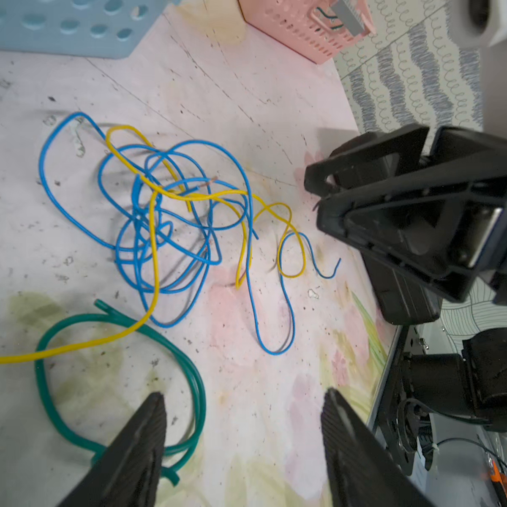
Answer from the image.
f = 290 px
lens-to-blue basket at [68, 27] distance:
128 mm
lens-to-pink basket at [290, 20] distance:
315 mm
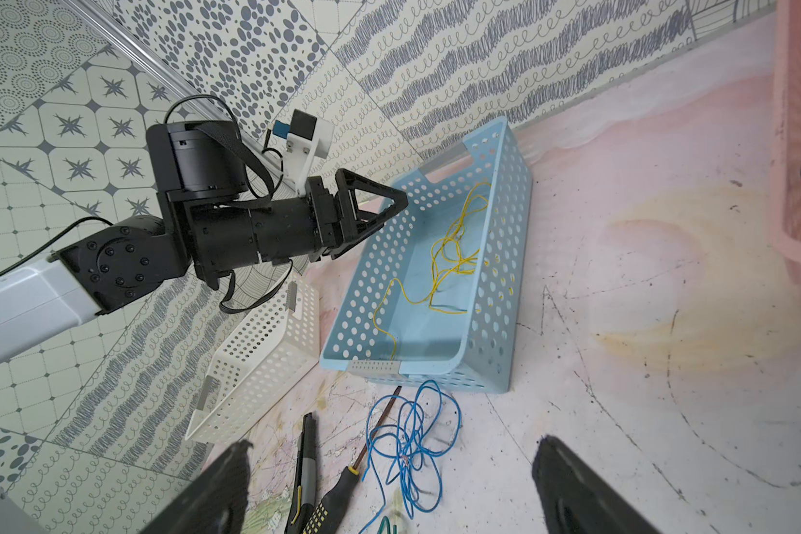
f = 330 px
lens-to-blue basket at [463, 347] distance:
244 mm
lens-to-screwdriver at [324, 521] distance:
334 mm
